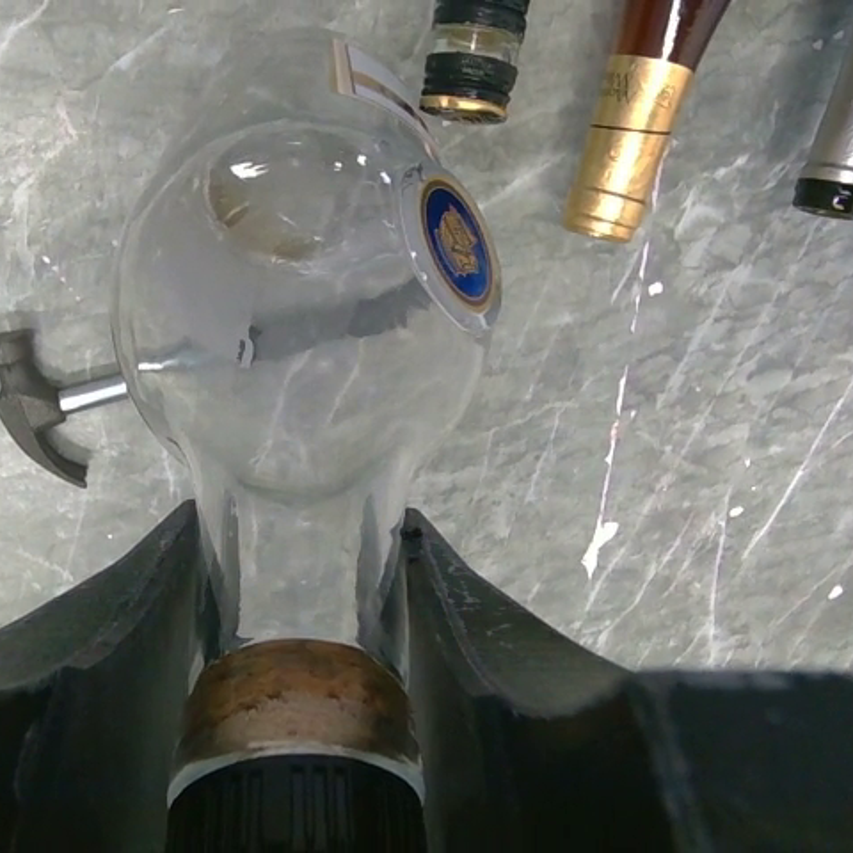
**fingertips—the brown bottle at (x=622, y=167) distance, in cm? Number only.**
20.1

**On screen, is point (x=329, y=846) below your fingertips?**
yes

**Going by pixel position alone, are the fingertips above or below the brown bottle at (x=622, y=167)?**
below

